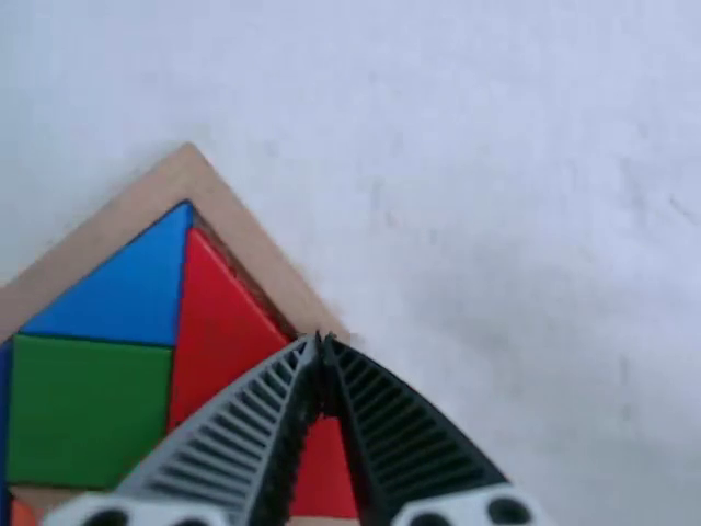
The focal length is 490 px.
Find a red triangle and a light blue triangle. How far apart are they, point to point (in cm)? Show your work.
Red triangle: pixel (217, 350), depth ≈ 11.8 cm
Light blue triangle: pixel (127, 301), depth ≈ 11.4 cm
Gap in the image plane ≈ 2.3 cm
Depth gap = 11.8 - 11.4 = 0.4 cm
Straight-line distance = sqrt(gap in the image plane^2 + depth gap^2) = sqrt(2.3^2 + 0.4^2) = 2.3 cm
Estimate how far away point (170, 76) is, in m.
0.124
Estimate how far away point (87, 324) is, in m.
0.113
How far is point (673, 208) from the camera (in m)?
0.142
